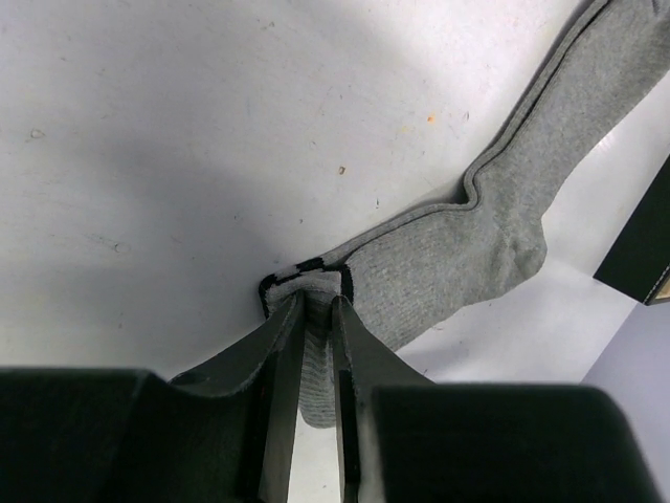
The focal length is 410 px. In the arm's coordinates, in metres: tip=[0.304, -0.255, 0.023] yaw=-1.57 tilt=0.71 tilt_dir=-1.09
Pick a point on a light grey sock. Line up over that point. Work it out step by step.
Light grey sock: pixel (441, 259)
Spot straight below the gripper: (311, 297)
Gap right in the image: about 0.073 m
Gap up in the image: about -0.011 m, after correcting for the viewing angle (in raw pixels, the point is above the landing spot)
Image right, in the arm's axes = (cos(yaw), sin(yaw)) = (cos(-1.57), sin(-1.57)) = (0.001, -1.000)
Image up, in the arm's axes = (-sin(yaw), cos(yaw)) = (1.000, 0.001)
Move = gap right * image right + gap up * image up = 0.073 * (0.001, -1.000) + (-0.011) * (1.000, 0.001) = (-0.011, -0.073) m
Target = tip + move = (0.304, -0.255) + (-0.011, -0.073) = (0.293, -0.328) m
Length of the move = sqrt((-0.011)^2 + (-0.073)^2) = 0.074 m
Lined up to begin with (within 0.02 m)? 0.074 >= 0.02, so no
